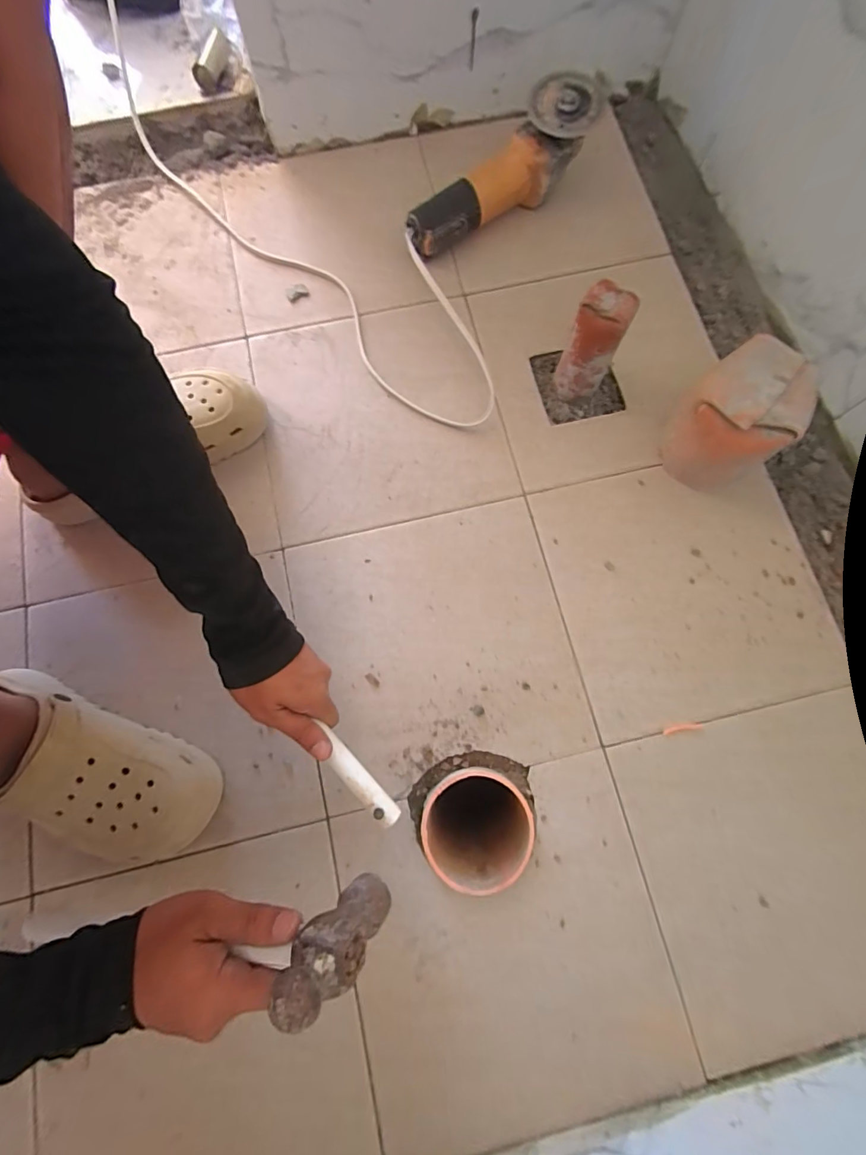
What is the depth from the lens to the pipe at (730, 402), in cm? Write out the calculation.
Edges: (665, 469), (811, 363)
Physical size across the view ≈ 19.8 cm
Apparent size = √((811 − 665)² + (469 − 363)²) = 180 px
Focal length ≈ 440 px
Distance from the camera = focal length × physical size ÷ apparent size = 440 × 19.8 ÷ 180 = 48.4 cm
